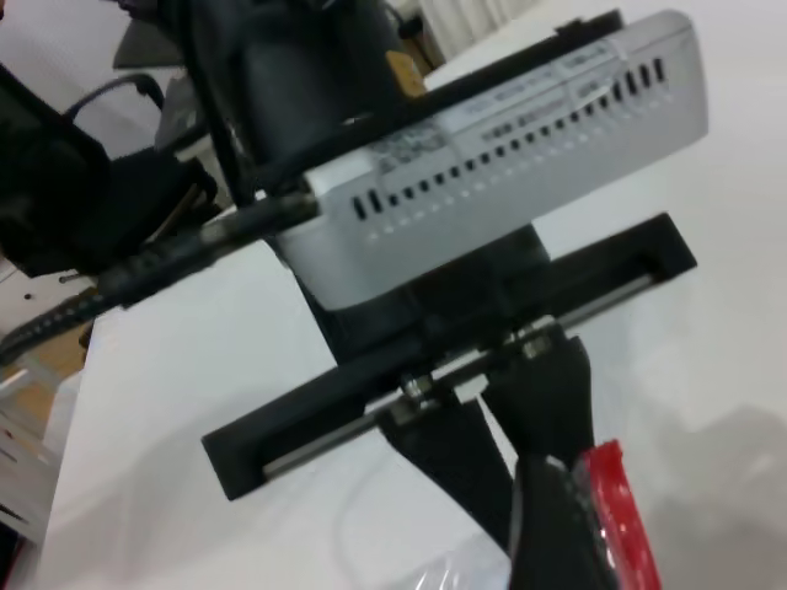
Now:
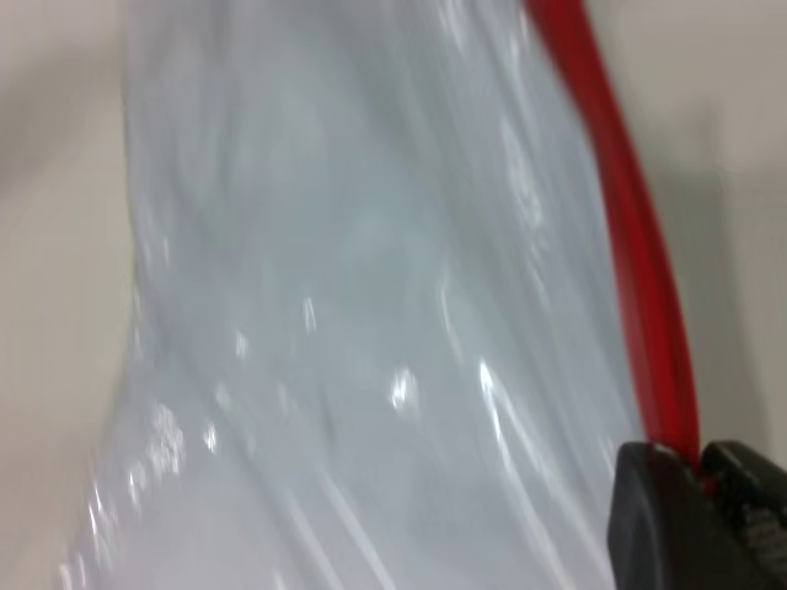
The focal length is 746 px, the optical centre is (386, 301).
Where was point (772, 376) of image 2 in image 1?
out of view
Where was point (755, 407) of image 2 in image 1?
out of view
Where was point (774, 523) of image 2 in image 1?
on the gripper
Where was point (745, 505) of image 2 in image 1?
on the gripper
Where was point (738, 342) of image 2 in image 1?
out of view
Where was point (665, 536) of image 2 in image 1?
on the gripper
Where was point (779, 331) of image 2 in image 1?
out of view
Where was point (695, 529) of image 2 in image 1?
on the gripper
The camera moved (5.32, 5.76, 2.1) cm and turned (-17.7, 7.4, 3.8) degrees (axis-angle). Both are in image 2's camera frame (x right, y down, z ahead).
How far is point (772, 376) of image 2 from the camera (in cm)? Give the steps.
Same point in image 1: out of view, so can't triangulate
Estimated depth ≈ 18.9 cm
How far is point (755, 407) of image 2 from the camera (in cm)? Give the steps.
Same point in image 1: out of view, so can't triangulate
Estimated depth ≈ 18.9 cm
